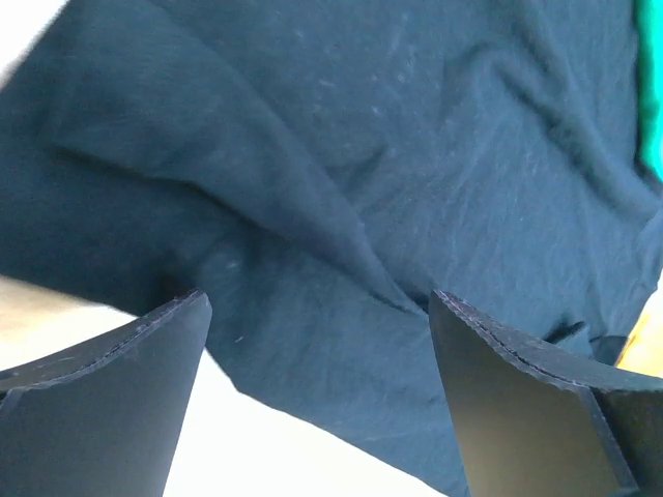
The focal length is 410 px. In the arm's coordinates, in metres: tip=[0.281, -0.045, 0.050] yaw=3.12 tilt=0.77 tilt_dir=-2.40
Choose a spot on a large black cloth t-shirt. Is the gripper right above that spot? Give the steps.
Large black cloth t-shirt: pixel (321, 163)
Where the gripper would land: (274, 266)
Error right in the picture ≈ 0.029 m
Error up in the picture ≈ 0.042 m
Picture right, in the arm's axes = (cos(yaw), sin(yaw)) = (cos(3.12), sin(3.12)) = (-1.000, 0.022)
Picture up, in the arm's axes = (-sin(yaw), cos(yaw)) = (-0.022, -1.000)
Move = error right × picture right + error up × picture up = 0.029 × (-1.000, 0.022) + 0.042 × (-0.022, -1.000) = (-0.030, -0.041) m
Goal = tip + move = (0.281, -0.045) + (-0.030, -0.041) = (0.251, -0.086) m
Length of the move = √((-0.030)² + (-0.041)²) = 0.051 m
Lined up (within 0.02 m)? 0.051 ≥ 0.02, so no
